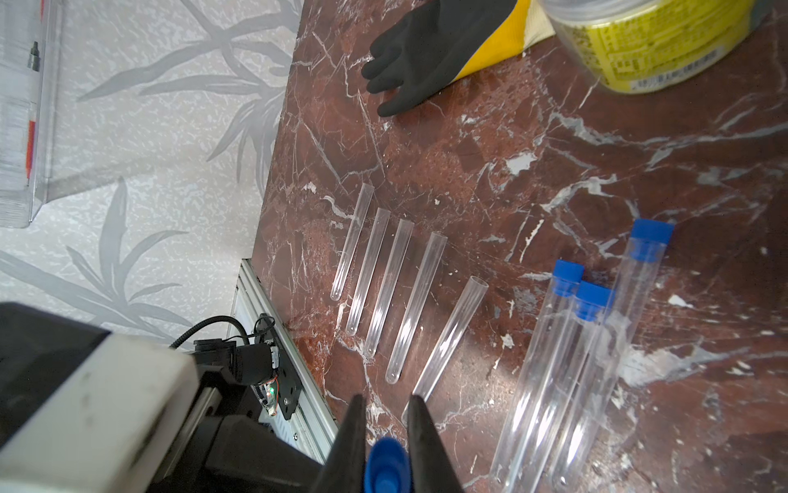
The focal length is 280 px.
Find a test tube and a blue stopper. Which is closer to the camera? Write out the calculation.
Test tube: pixel (433, 252), depth ≈ 25.5 cm
Blue stopper: pixel (592, 295), depth ≈ 16.0 cm
Depths: 16.0 < 25.5
Answer: blue stopper
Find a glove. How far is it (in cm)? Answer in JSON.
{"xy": [450, 38], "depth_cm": 24.4}
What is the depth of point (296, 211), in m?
0.49
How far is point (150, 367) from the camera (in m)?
0.07
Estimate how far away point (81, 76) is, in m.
0.46
